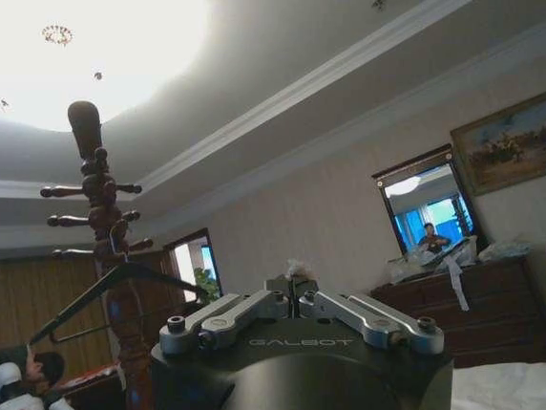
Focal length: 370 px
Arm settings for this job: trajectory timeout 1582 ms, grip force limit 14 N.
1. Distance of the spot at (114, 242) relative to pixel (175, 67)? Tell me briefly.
Best guess: 1.72 metres.
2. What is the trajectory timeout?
1582 ms
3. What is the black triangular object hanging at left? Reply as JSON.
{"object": "clothes hanger"}
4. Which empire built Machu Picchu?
The Inca Empire
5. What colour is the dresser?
Dark brown
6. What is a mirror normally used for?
It is used to see one's own reflection.
